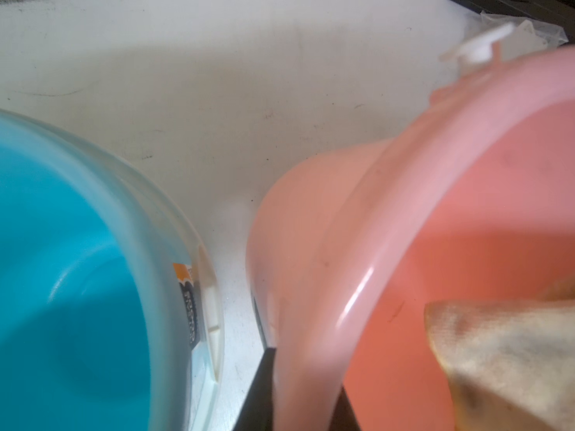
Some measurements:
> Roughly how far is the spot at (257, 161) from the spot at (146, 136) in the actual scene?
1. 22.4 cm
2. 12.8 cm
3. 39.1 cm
2. 12.8 cm
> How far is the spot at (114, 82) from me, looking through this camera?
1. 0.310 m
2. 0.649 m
1. 0.310 m
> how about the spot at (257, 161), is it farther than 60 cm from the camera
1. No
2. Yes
1. No
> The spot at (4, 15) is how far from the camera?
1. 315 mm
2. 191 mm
1. 315 mm
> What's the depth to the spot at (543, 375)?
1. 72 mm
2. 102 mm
2. 102 mm
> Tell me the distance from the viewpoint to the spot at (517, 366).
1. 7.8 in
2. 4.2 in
2. 4.2 in
